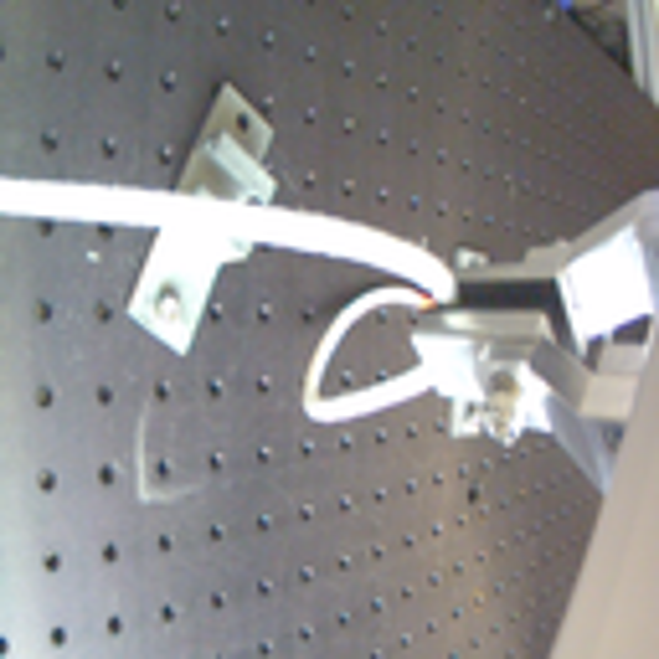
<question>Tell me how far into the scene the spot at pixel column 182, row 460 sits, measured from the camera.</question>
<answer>About 9.1 in from the camera.</answer>
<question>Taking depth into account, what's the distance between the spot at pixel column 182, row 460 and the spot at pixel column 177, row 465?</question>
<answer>It's about 0.1 in.</answer>
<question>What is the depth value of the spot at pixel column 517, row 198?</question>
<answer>It's about 15.1 in away.</answer>
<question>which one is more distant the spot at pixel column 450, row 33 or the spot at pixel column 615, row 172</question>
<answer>The spot at pixel column 615, row 172 is farther.</answer>
